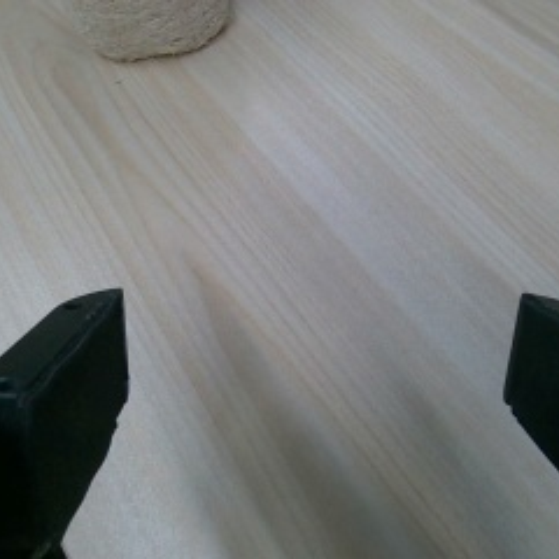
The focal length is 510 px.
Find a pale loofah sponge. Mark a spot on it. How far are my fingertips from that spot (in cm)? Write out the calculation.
Where the fingertips would meet: pixel (307, 308), depth ≈ 11.2 cm
Pale loofah sponge: pixel (136, 29), depth ≈ 16.9 cm
Ahead = object depth - fingertip depth = 16.9 - 11.2 = 5.7 cm
Right of the fingertips ≈ -5.3 cm
Down from the fingertips ≈ -9.0 cm
Distance = √(ahead² + right² + down²) = √(5.7² + (-5.3)² + (-9.0)²) = 11.9 cm
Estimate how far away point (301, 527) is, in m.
0.122
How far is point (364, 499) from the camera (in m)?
0.123
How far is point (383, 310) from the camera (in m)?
0.140
